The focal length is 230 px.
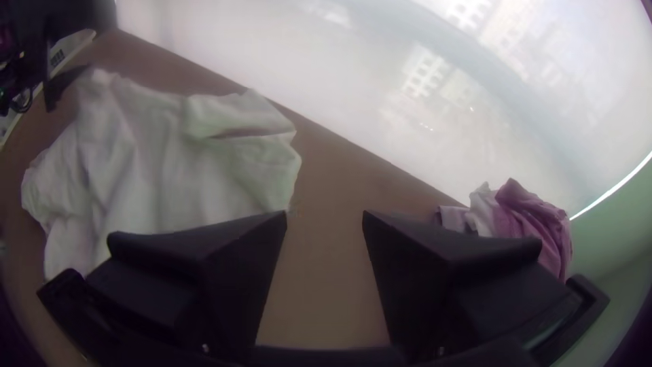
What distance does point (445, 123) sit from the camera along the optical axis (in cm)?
41.9

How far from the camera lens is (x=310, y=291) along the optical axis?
244 millimetres

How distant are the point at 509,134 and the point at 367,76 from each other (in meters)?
0.317

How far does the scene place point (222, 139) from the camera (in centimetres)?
29.4

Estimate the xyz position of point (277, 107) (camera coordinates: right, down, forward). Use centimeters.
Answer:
(-8.2, -8.0, 37.8)

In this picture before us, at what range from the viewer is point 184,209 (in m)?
0.240

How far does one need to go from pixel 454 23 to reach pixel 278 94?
35.3cm

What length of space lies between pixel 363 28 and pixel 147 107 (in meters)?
0.400

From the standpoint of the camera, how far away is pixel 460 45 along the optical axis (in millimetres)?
317

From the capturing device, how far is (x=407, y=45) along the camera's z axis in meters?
0.362

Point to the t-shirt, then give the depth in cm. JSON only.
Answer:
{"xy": [150, 162], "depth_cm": 25.4}

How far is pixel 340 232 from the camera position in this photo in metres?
0.296

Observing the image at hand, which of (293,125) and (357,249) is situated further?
(293,125)

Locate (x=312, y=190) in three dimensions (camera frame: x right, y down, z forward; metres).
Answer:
(-0.020, 0.047, 0.317)

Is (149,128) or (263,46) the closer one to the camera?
(149,128)

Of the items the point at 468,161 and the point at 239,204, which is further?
the point at 468,161

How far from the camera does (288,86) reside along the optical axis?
0.460 meters

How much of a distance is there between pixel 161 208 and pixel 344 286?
24.8cm
